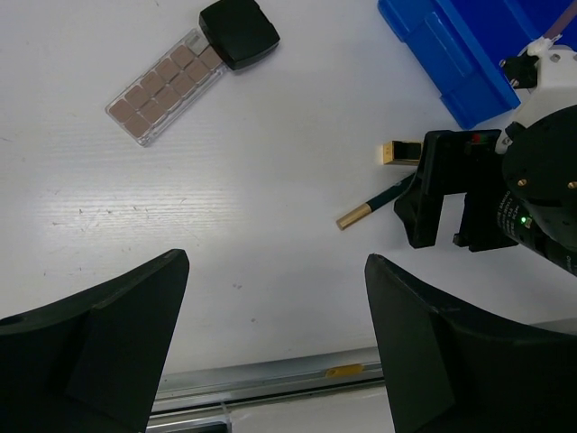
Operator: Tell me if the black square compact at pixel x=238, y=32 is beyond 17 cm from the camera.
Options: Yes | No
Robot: Yes
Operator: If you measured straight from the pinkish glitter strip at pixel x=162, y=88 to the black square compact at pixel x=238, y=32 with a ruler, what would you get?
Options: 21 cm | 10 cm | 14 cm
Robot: 10 cm
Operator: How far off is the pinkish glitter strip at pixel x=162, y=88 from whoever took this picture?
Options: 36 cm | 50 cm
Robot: 36 cm
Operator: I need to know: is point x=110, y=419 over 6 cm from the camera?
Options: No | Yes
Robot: Yes
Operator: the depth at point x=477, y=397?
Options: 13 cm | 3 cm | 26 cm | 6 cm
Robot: 6 cm
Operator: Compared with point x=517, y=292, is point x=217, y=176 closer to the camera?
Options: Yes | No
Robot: Yes
